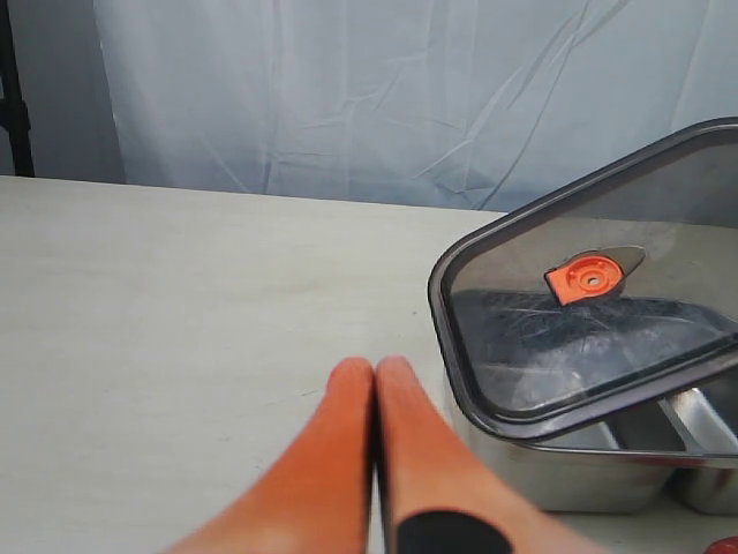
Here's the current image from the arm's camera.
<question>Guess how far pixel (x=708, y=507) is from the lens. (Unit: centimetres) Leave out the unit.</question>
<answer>33.2</answer>
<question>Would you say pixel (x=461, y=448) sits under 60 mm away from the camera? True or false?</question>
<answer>false</answer>
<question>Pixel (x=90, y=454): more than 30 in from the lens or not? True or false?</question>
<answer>false</answer>
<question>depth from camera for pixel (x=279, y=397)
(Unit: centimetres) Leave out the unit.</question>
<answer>38.8</answer>
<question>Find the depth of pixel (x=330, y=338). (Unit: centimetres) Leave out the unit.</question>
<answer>45.0</answer>
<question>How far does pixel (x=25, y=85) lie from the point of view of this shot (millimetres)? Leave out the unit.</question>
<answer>700</answer>
